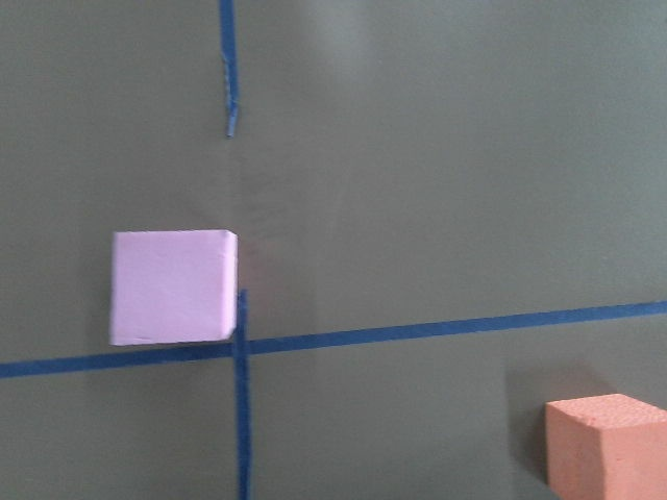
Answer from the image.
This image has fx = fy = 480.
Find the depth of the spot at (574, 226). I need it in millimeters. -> 353 millimeters.
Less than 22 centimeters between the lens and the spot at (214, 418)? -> No.
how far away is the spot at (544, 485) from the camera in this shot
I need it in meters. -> 0.345 meters.
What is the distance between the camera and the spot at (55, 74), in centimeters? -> 31.4 centimeters.
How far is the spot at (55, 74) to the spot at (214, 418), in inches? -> 9.7 inches.
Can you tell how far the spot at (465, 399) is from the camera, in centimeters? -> 34.0 centimeters.
